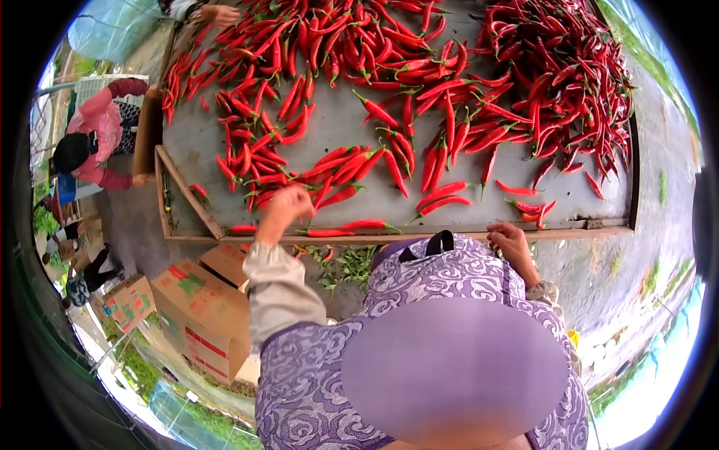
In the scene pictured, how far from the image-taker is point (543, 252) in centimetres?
126.1

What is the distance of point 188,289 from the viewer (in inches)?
33.43

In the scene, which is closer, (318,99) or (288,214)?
(288,214)

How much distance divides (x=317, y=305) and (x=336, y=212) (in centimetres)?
25.7

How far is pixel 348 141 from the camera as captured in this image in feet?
1.810

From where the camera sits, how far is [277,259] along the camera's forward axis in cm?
42.4

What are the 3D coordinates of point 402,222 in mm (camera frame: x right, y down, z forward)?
(105, -9, 573)

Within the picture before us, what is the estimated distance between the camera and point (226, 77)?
0.553 meters

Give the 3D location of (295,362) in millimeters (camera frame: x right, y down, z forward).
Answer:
(-79, 166, 237)

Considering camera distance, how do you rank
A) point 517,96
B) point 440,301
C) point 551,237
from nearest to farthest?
point 440,301, point 517,96, point 551,237

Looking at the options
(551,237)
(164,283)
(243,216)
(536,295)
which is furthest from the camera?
(164,283)

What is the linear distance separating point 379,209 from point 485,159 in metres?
0.300

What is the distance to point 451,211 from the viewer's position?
54.1 centimetres

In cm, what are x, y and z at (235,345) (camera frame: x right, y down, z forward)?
(-55.0, 52.0, 79.9)

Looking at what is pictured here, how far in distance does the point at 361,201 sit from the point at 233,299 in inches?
32.08

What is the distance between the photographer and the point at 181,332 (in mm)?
808

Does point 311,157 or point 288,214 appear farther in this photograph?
point 311,157

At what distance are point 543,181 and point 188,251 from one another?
242.6cm

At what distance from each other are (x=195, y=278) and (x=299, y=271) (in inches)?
34.57

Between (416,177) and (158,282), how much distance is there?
1.246 meters

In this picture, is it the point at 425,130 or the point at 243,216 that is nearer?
the point at 425,130

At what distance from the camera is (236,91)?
1.766 feet

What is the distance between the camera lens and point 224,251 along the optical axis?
1215 mm
